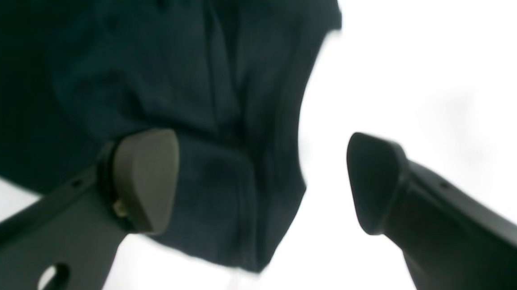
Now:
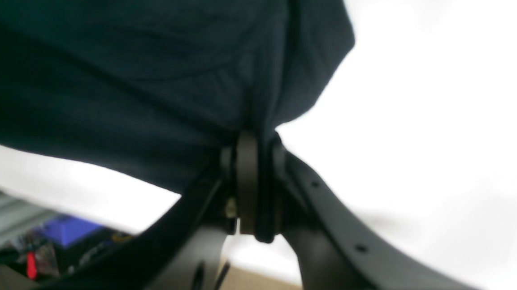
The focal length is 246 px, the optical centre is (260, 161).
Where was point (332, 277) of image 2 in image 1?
on the gripper
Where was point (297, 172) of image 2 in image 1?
on the gripper
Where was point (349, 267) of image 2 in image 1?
on the gripper
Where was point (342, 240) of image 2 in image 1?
on the gripper
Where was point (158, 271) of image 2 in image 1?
on the gripper
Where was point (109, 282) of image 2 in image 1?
on the gripper
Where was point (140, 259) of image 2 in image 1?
on the gripper
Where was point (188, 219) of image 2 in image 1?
on the gripper
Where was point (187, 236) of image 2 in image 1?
on the gripper
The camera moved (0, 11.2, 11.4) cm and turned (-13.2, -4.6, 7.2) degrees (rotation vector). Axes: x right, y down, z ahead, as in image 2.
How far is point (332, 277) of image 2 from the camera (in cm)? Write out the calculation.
Same point in image 1: it moves with the camera, so can't triangulate
Depth ≈ 6.2 cm
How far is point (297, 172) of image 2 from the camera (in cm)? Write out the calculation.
Same point in image 1: it moves with the camera, so can't triangulate
Depth ≈ 8.9 cm
